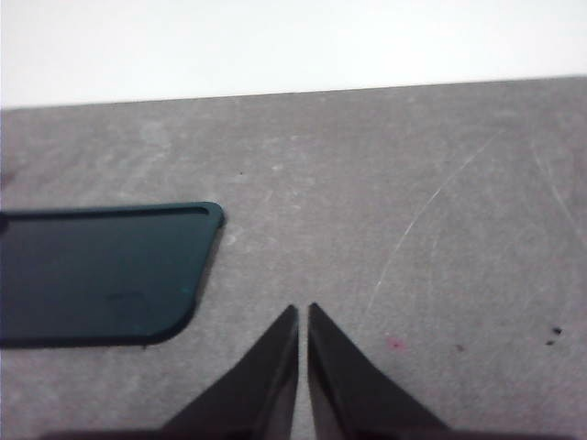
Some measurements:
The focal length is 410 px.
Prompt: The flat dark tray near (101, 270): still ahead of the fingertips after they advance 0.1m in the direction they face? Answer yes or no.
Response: yes

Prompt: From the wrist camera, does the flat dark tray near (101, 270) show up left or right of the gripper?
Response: left

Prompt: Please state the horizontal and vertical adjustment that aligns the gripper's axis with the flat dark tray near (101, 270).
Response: left: 0.157m and down: 0.084m

